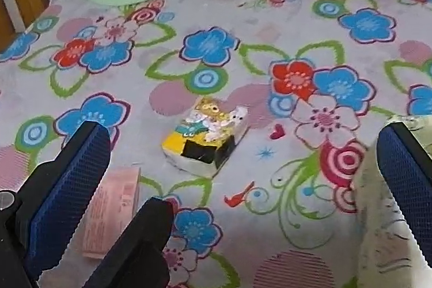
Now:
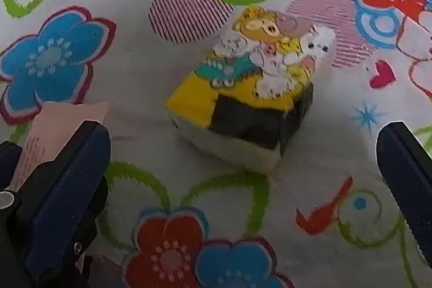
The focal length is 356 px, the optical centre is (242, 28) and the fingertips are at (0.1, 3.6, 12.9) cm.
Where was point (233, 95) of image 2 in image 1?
[193, 140]
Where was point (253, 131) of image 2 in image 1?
[202, 156]
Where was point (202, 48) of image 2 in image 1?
[179, 118]
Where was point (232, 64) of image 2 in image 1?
[194, 126]
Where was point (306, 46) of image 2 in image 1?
[232, 117]
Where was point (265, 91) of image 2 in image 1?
[209, 138]
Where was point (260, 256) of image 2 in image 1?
[206, 216]
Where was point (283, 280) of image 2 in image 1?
[216, 227]
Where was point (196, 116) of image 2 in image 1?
[175, 150]
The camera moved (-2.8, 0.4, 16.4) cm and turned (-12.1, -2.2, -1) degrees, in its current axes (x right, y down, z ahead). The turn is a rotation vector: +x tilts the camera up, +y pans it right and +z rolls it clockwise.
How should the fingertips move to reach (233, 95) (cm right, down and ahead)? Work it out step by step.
Match in image 1: (193, 140)
Lens distortion: too large to triangulate
Depth by eye ~ 14.5 cm
Right of the camera = (x - centre x) * depth / focal length = (233 - 242) * 14.5 / 356 = -0.4 cm
Down from the camera = (y - centre y) * depth / focal length = (95 - 28) * 14.5 / 356 = 2.7 cm
From the fingertips = (right, down, depth) - fingertips = (-0.4, 2.7, 14.5) - (0.1, 3.6, 12.9) = (-0.5, -0.9, 1.6) cm
If I closed now, would that point be between the fingertips? no
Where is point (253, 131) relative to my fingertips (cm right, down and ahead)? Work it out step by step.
Match in image 1: (202, 156)
Lens distortion: too large to triangulate
Depth by eye ~ 13.3 cm
Right of the camera ~ 0.4 cm
Down from the camera ~ 4.0 cm
From the fingertips = (right, down, depth) - fingertips = (0.4, 4.0, 13.3) - (0.1, 3.6, 12.9) = (0.3, 0.4, 0.4) cm
If I closed now, would that point be between the fingertips? yes
